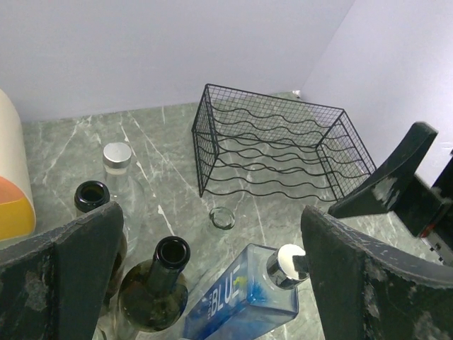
Suppose the picture is rotated 360 degrees. Which side of the gripper would the silver cap at 287,261 then be on, right or left? Return JSON.
Answer: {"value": "right"}
An instruction says 'move ___ from the silver cap at 287,261 to reach the dark green wine bottle at 153,292' in the camera's view. Which word would make it wrong, right or left? Return JSON.
Answer: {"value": "right"}
Assuming x increases rightward, does the dark green wine bottle at 153,292 have a smaller x-coordinate than the image's centre pixel? Return JSON.
Answer: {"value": "yes"}
